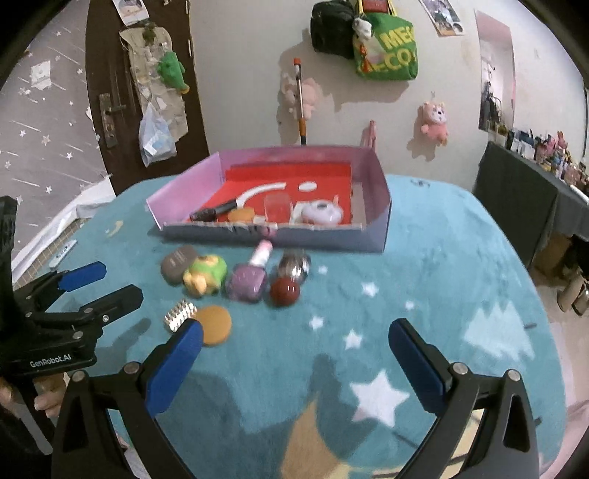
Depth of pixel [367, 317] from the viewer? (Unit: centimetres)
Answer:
About 18.2 centimetres.
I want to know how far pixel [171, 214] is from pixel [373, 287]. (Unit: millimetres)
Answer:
That's roughly 306 millimetres.
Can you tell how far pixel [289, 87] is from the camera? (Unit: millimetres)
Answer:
The camera is 971 millimetres from pixel [289, 87].
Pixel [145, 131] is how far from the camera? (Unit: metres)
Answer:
Approximately 0.745 metres.
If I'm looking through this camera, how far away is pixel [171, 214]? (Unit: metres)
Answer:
Depth: 0.314 metres.
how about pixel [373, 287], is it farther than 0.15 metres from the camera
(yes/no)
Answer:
Yes
